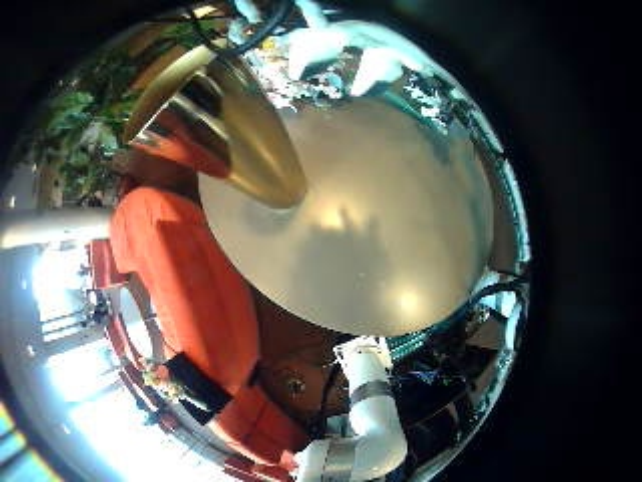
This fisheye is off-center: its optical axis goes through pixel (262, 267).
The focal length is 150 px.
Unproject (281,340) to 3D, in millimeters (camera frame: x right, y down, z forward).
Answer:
(150, 553, 1059)

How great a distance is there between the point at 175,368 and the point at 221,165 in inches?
34.53

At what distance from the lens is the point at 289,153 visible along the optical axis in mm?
154

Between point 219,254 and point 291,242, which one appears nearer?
point 291,242

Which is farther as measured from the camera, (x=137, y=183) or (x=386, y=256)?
(x=137, y=183)

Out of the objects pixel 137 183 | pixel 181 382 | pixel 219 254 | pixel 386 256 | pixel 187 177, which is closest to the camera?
pixel 386 256

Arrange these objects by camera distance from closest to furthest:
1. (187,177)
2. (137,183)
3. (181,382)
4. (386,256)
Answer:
1. (386,256)
2. (181,382)
3. (187,177)
4. (137,183)

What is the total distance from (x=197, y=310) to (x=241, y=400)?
3.129ft

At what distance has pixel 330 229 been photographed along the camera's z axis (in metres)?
0.264

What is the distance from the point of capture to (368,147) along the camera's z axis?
0.206 meters

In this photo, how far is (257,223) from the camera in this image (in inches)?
12.57

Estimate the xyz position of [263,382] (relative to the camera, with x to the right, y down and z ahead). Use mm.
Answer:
(18, 1096, 1204)

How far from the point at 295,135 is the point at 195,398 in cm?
102.5

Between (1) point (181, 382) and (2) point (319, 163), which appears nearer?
(2) point (319, 163)

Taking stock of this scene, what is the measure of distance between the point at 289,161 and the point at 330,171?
5.45 inches

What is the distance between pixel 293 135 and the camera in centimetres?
25.9

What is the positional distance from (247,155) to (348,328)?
33.5 centimetres

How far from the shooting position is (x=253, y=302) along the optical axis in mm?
1065

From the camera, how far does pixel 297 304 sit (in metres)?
0.306

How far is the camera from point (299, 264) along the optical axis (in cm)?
29.5

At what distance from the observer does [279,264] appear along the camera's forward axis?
31.1cm

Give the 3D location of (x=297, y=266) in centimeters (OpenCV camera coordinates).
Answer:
(7.2, -0.2, 29.7)

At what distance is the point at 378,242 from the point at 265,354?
1.204 meters
